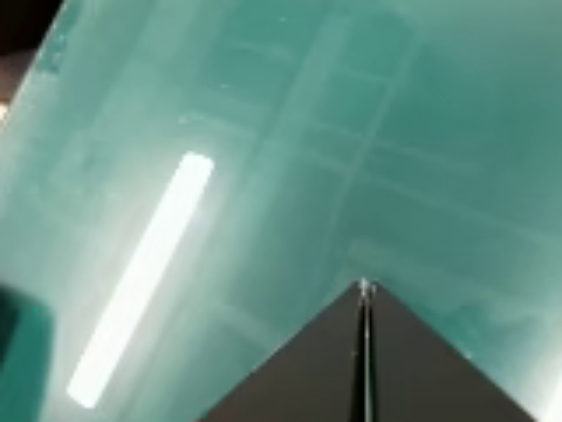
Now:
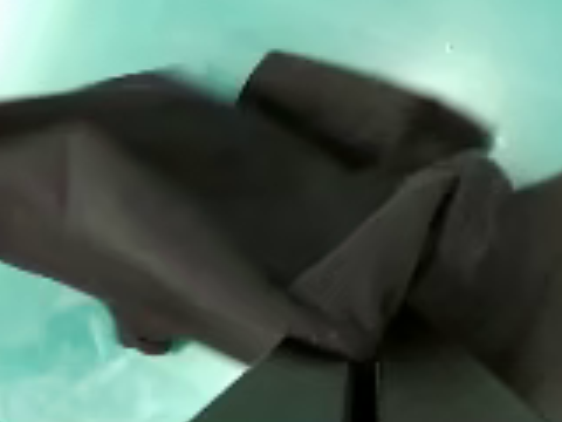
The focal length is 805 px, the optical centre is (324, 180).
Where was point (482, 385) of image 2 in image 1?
on the gripper
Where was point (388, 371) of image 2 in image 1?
on the gripper
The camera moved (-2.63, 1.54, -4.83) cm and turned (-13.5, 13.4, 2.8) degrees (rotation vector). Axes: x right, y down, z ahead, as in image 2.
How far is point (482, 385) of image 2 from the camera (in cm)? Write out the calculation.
Same point in image 1: it moves with the camera, so can't triangulate
Depth ≈ 11.6 cm
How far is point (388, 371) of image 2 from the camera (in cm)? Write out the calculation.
Same point in image 1: it moves with the camera, so can't triangulate
Depth ≈ 12.9 cm
